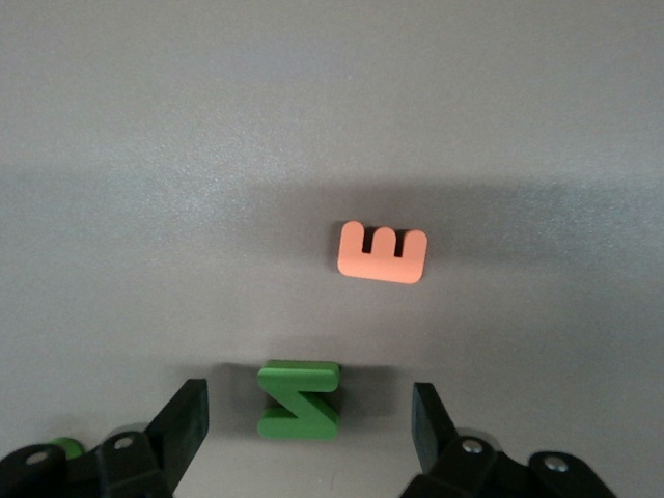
From the camera, how far is the small green letter at <305, 417>? Round it.
Estimated at 16 centimetres.
